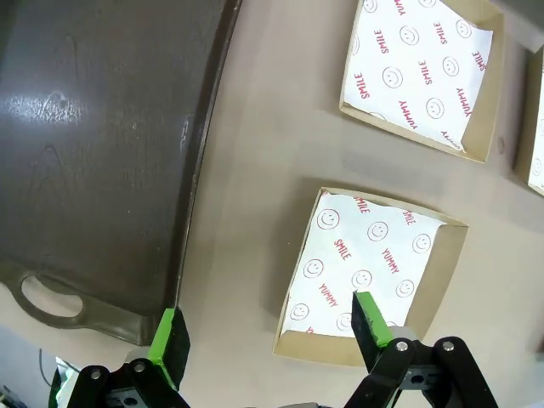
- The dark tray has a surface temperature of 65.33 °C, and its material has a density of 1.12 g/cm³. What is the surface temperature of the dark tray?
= The surface temperature of the dark tray is 65.33 °C.
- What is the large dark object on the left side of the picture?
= It is a dark tray with a handle.
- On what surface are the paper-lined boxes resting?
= On a beige tabletop
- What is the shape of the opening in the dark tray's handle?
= The opening is an elongated, rounded oval.
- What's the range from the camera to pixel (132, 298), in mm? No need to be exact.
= 255
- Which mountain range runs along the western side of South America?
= The Andes run along the western side of South America.
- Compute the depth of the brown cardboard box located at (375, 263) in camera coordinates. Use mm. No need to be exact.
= 251
